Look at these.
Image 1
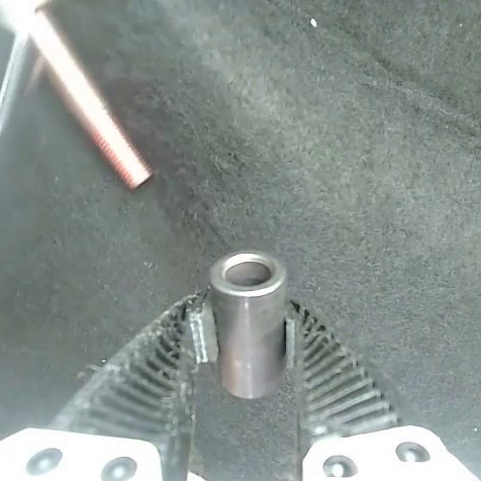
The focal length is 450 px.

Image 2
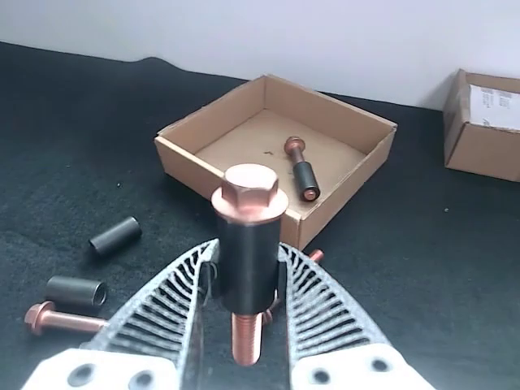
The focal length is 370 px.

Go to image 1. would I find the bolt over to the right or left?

left

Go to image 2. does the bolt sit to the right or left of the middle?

left

